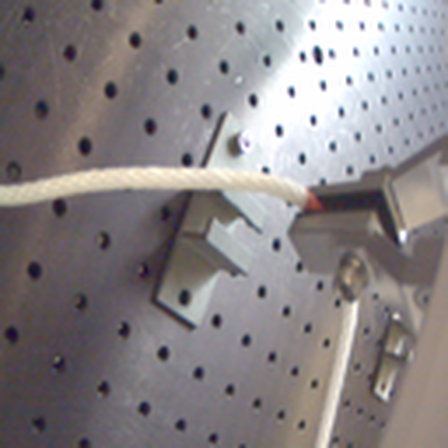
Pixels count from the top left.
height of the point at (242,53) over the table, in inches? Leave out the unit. 0.0
